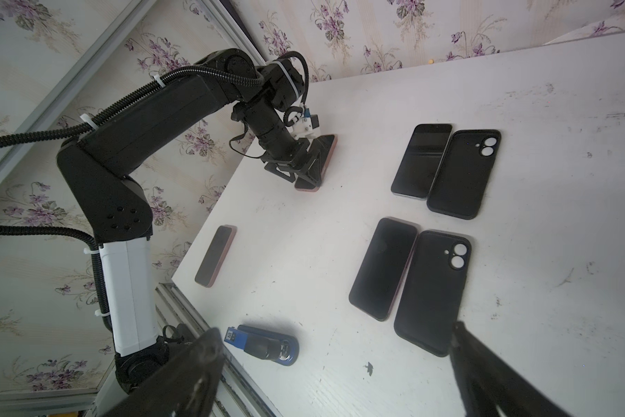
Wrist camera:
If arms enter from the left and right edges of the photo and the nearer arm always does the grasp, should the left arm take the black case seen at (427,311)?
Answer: no
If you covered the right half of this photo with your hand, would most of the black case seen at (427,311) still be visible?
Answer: no
